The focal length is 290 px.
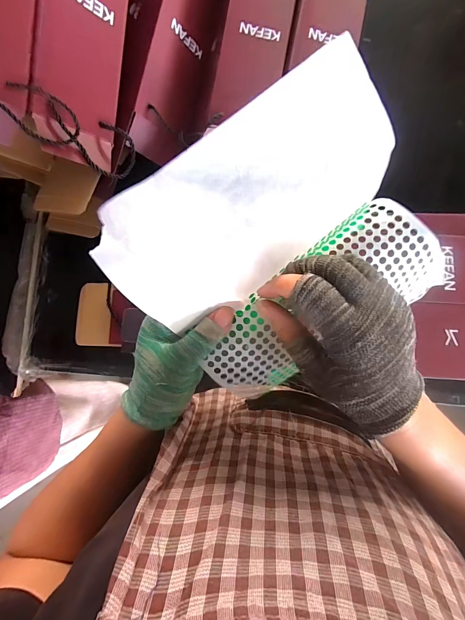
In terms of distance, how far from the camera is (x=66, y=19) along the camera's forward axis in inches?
14.27

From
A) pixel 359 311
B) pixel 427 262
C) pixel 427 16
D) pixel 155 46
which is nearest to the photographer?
pixel 359 311

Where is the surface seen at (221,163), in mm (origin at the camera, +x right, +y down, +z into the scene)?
(-7, -95, 185)

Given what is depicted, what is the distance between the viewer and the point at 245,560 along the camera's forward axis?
0.565 feet

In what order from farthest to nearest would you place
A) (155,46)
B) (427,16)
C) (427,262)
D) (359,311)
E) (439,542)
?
(427,16) > (155,46) > (427,262) > (439,542) > (359,311)

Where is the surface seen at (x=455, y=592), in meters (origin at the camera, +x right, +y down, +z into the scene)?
(0.127, 0.161, 0.164)

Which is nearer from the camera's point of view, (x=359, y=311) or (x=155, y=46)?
(x=359, y=311)

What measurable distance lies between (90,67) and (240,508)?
0.542 m

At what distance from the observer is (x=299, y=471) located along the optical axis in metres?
0.233

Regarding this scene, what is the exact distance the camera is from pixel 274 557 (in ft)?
0.572

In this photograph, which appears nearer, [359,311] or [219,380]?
[359,311]

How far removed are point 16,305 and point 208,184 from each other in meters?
0.489

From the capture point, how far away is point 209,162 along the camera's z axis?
185 millimetres

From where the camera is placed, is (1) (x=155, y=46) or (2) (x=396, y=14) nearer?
(1) (x=155, y=46)

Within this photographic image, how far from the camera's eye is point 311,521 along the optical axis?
0.192 meters

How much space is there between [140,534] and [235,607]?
2.65 inches

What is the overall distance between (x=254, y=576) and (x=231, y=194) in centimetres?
22.9

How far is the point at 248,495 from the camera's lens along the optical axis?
0.207m

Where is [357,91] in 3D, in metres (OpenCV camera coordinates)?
(0.079, -0.139, 0.183)

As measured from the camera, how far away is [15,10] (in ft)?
1.130

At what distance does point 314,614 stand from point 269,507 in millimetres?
60

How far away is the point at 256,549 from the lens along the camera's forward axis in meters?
0.178

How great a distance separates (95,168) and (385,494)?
48.8 centimetres
